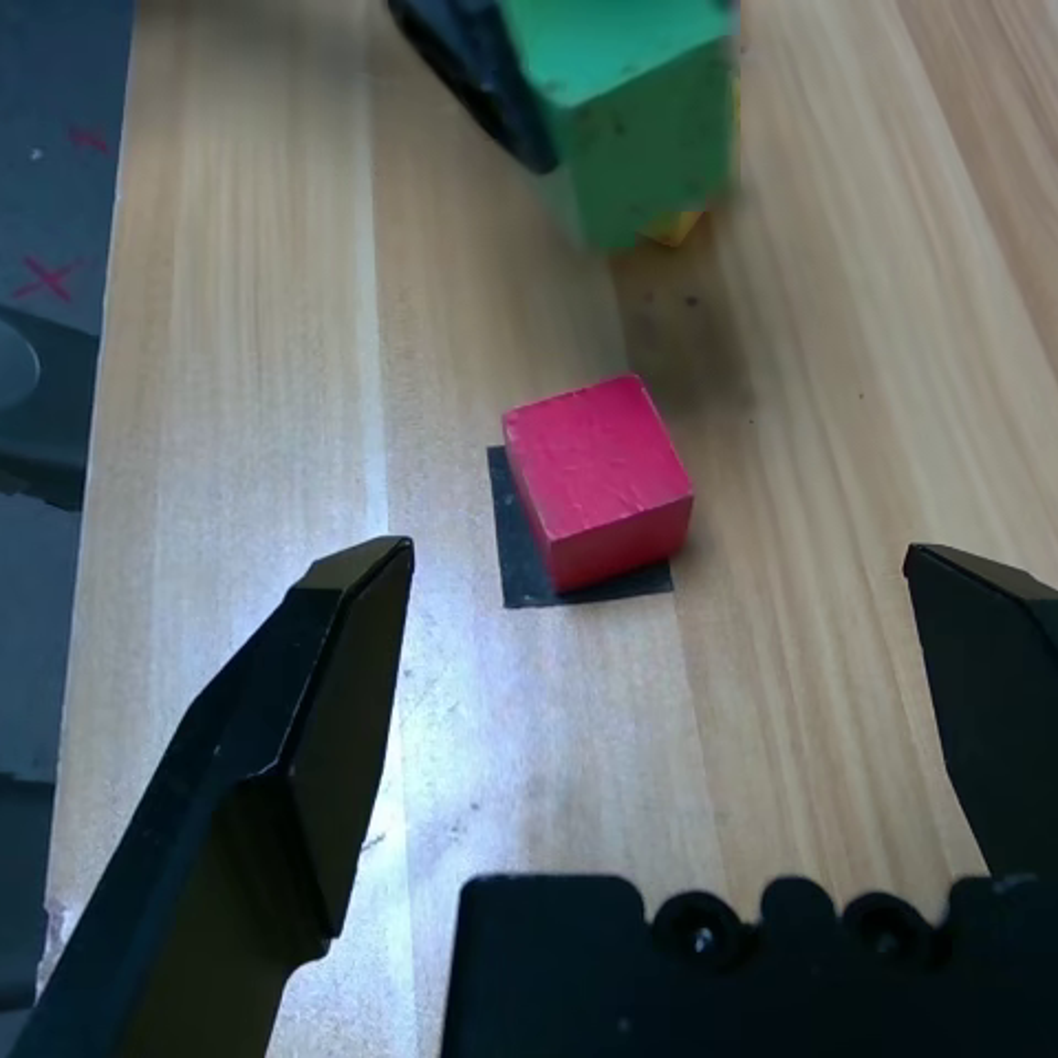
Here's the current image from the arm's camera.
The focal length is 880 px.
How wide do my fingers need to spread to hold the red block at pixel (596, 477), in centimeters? About 4.2 centimeters.
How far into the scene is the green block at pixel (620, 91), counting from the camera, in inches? Close to 6.6 inches.
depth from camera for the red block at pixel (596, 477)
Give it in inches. Estimated at 8.8 inches.
